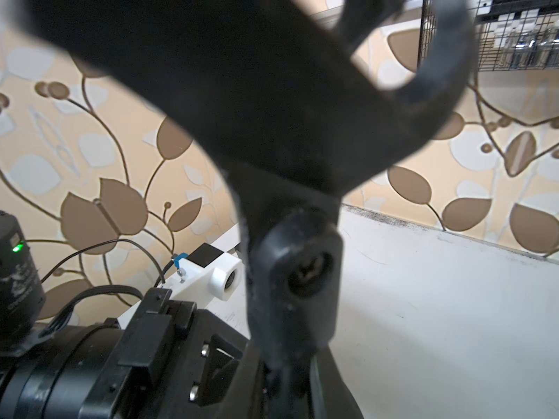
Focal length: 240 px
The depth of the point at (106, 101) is 46.8 cm.
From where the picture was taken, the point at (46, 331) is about 14.1 cm away.
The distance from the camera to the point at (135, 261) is 58.2 cm.
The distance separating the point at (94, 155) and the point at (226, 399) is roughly 56.9 cm.
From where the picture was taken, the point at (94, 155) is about 47.6 cm away.
